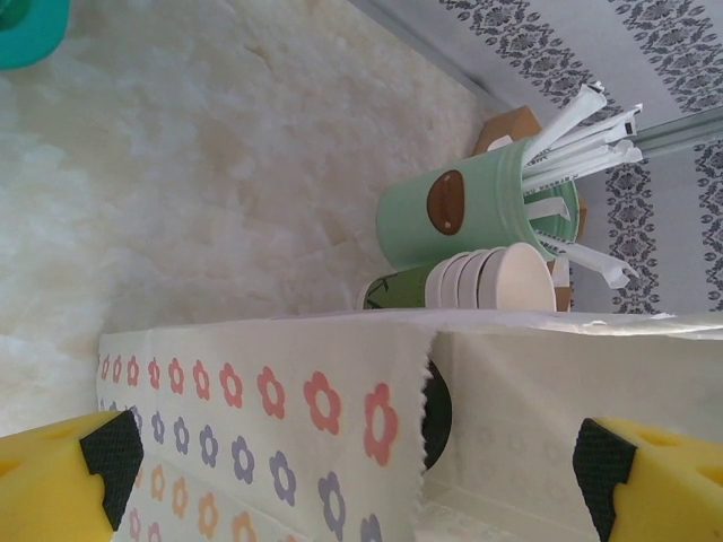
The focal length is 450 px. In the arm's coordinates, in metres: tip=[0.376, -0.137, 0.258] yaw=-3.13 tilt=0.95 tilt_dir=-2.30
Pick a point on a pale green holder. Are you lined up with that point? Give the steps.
Pale green holder: at (495, 220)
Going straight down, the gripper lands at: (301, 426)
Gap right in the image ~ 0.244 m
Gap up in the image ~ 0.125 m
Image right, in the arm's axes = (cos(yaw), sin(yaw)) = (cos(-3.13), sin(-3.13)) = (-1.000, -0.012)
Image up, in the arm's axes = (-sin(yaw), cos(yaw)) = (0.012, -1.000)
Move = gap right * image right + gap up * image up = 0.244 * (-1.000, -0.012) + 0.125 * (0.012, -1.000) = (-0.242, -0.128) m
Target = tip + move = (0.376, -0.137) + (-0.242, -0.128) = (0.134, -0.265) m
Distance to move = sqrt((-0.242)**2 + (-0.128)**2) = 0.274 m
Lined up (within 0.02 m)? 0.274 >= 0.02, so no
